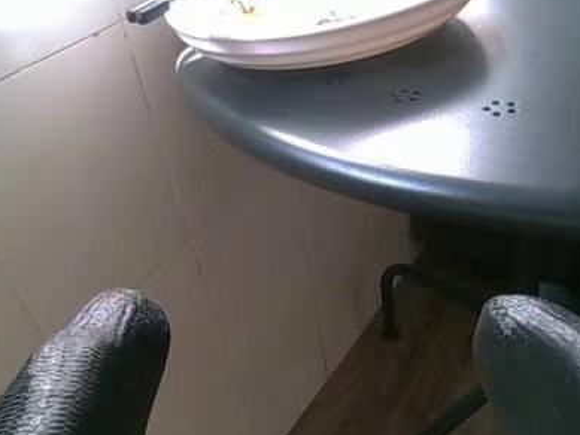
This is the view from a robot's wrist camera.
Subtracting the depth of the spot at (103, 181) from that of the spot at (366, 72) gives -8 inches.
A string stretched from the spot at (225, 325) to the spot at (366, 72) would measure 19 inches.
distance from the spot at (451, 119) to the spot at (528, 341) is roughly 9 inches
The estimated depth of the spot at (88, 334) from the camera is 3 inches.
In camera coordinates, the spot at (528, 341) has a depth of 3 inches.
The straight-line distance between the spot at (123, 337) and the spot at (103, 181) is 20 inches.
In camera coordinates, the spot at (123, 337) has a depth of 3 inches.
